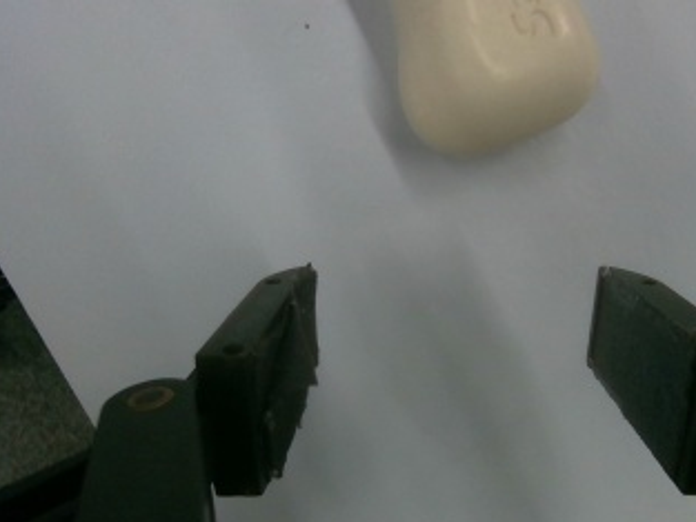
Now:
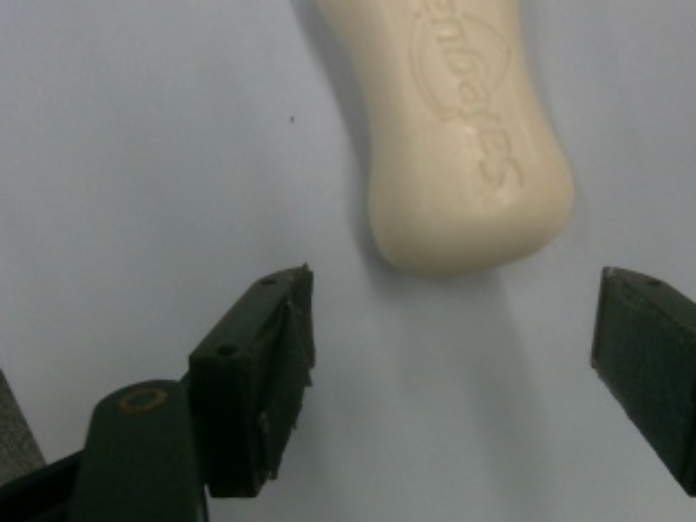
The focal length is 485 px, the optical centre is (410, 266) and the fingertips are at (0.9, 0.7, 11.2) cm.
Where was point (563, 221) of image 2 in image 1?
[593, 84]
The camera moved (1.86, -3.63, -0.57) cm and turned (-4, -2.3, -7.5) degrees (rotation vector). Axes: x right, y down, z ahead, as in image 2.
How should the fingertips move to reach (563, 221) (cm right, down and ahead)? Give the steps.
In image 1: (593, 84)
Lens distortion: small
With the camera's turn undone = (593, 84) rotated by (4, 2.3, 7.5) degrees = (647, 69)
Shift in y = 69 - 221 = -152 px
Pixels from centre = 69 - 266 = -197 px
Depth = (focal length × move down - pixels from centre × move ahead) / shift = (485 × (-3.63) - (-197) × (-0.57)) / (-152) = (-1760.55 - 112.29) / (-152) = -1872.84 / (-152) = 12.3 cm
Right of the camera = (x - centre x) × depth / focal length = (563 - 410) × 12.3 / 485 = 3.9 cm
Down from the camera = (y - centre y) × depth / focal length = (221 - 266) × 12.3 / 485 = -1.1 cm
Offset = (right, down, depth) - fingertips = (3.9, -1.1, 12.3) - (0.9, 0.7, 11.2) = (3.0, -1.8, 1.1) cm
Would the fingertips close on that exact spot? no
